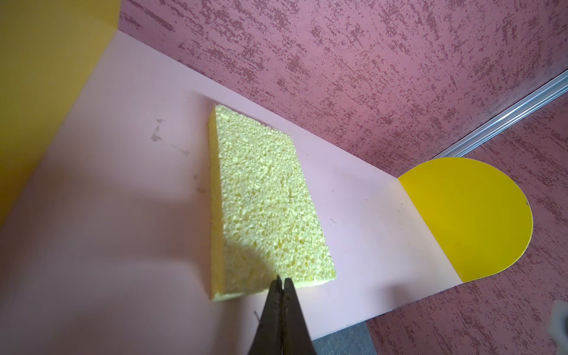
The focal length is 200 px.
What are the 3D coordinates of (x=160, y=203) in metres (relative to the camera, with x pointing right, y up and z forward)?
(-0.061, -0.013, 0.100)

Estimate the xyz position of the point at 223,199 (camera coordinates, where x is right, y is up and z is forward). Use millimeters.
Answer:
(-31, -11, 106)

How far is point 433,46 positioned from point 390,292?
1.310 ft

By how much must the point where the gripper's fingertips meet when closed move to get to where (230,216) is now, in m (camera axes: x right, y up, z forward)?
(-0.026, 0.032, 0.009)

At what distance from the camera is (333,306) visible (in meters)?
0.132

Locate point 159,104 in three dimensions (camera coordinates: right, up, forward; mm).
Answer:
(-83, 45, 135)

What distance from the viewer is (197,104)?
159 millimetres

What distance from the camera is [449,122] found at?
547mm

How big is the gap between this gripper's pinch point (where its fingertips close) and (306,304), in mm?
37

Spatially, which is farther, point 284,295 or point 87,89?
point 87,89

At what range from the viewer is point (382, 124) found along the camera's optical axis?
489 mm

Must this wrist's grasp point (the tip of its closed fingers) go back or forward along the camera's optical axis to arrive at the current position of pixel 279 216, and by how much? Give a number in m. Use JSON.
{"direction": "forward", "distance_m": 0.030}

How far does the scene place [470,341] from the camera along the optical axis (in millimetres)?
554

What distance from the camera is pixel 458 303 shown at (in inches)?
23.17

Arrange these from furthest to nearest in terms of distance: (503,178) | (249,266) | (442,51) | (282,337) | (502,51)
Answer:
(502,51) > (442,51) > (503,178) > (249,266) > (282,337)

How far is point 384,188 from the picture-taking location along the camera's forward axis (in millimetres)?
341

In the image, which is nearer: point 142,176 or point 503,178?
point 142,176

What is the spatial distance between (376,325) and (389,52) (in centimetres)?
84.2

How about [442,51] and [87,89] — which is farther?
[442,51]

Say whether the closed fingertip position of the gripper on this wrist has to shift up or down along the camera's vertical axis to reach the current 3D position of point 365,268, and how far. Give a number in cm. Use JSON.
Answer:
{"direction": "down", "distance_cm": 2.6}

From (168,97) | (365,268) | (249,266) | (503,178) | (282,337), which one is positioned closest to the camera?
(282,337)

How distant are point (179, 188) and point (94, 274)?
1.90 inches

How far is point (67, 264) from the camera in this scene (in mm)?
70

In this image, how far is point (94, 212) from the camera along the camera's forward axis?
0.082 metres

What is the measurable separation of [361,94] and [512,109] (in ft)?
1.684

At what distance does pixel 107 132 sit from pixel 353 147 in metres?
0.514

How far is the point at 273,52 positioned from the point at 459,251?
1.421 feet
